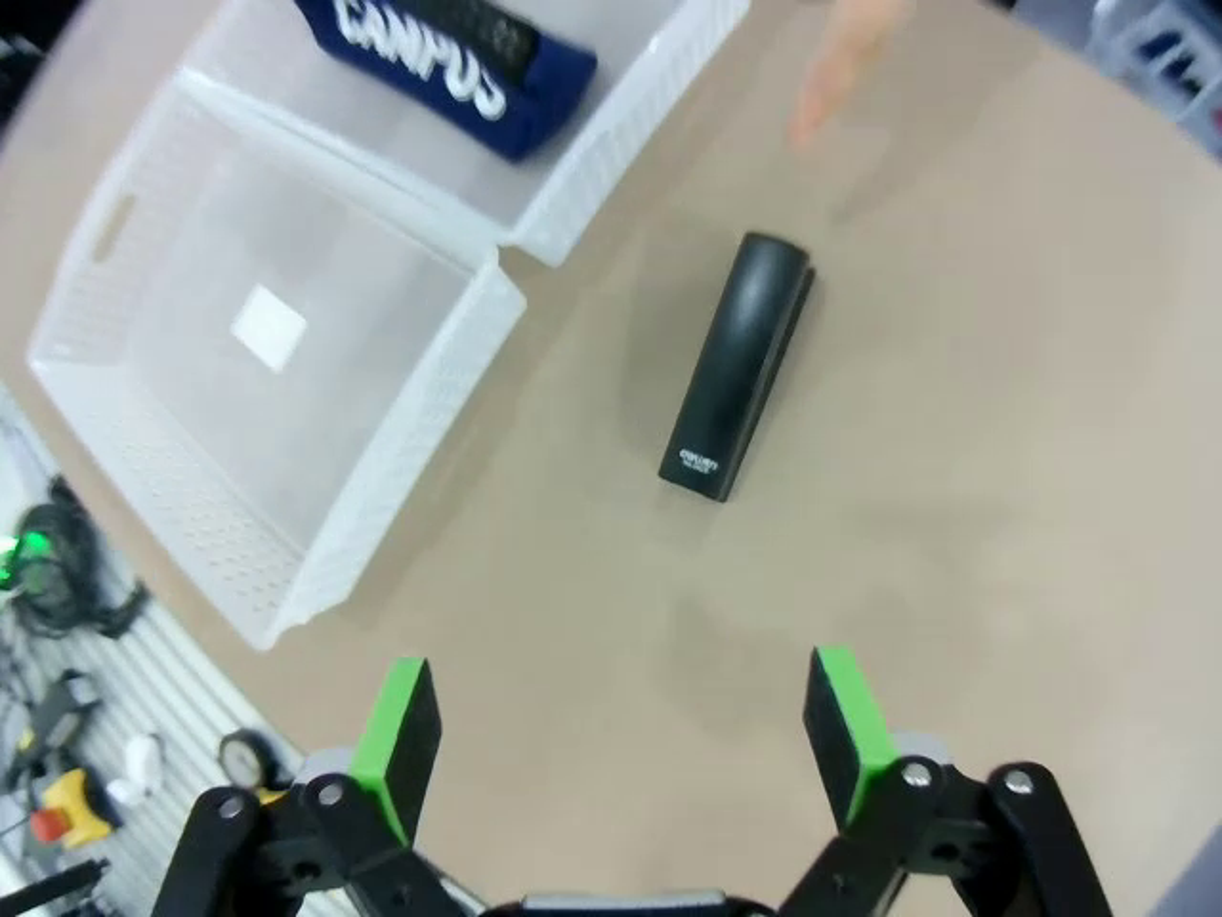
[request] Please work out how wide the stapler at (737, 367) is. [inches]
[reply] roughly 1.3 inches
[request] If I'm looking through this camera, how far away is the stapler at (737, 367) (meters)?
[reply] Roughly 0.272 meters.
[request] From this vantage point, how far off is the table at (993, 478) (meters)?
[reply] I'd estimate 0.292 meters.
